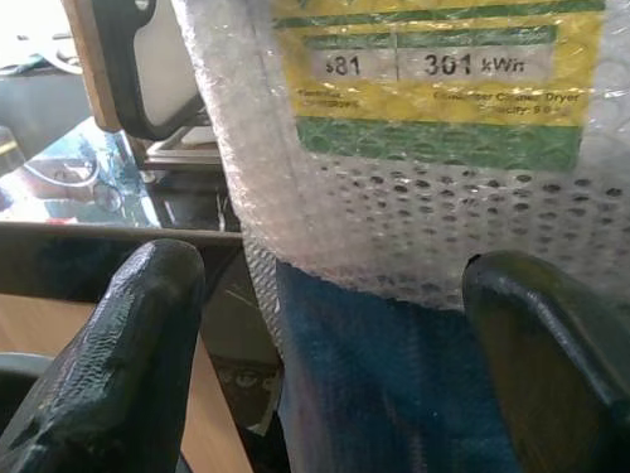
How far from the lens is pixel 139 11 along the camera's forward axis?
1.081 ft

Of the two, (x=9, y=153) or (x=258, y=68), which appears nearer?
(x=258, y=68)

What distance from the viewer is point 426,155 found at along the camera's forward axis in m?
0.162

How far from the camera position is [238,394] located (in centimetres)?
53.2

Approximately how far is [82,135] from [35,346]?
0.885ft

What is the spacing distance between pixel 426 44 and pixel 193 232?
30.6 centimetres

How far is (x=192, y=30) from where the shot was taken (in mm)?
170

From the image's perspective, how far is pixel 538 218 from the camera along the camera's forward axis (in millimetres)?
163

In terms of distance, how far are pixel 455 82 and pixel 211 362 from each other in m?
0.430

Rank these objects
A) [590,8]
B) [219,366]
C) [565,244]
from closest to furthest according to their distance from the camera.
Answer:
[590,8], [565,244], [219,366]

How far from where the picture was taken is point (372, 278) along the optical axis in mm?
214

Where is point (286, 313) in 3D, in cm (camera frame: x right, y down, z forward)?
(-1.7, 4.4, 29.7)

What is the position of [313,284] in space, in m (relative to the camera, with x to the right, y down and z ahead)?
(-0.001, 0.023, 0.249)

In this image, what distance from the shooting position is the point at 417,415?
267 mm

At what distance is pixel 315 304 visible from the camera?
0.260 metres

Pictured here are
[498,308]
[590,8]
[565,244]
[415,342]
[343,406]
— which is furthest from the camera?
[343,406]

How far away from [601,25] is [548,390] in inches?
3.60

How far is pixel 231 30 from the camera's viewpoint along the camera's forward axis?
16.1 centimetres

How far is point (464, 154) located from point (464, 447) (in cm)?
16.7

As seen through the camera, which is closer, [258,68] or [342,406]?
[258,68]

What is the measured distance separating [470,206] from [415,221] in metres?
0.021

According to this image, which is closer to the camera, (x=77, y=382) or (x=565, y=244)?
(x=77, y=382)

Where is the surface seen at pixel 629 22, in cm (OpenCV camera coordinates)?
(7.2, -4.9, 11.9)
